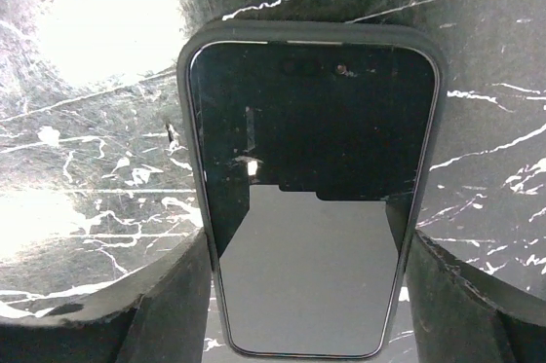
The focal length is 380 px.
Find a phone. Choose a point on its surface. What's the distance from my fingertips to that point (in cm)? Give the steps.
Where the fingertips would meet: at (311, 234), depth ≈ 14.9 cm
Phone: at (310, 117), depth ≈ 11.1 cm
Ahead = object depth - fingertip depth = 11.1 - 14.9 = -3.8 cm
Right of the fingertips ≈ 0.0 cm
Down from the fingertips ≈ -3.9 cm
Total distance = √(ahead² + right² + down²) = √((-3.8)² + 0.0² + (-3.9)²) = 5.4 cm
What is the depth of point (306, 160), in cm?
11.9
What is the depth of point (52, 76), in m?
0.112
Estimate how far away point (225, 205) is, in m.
0.129
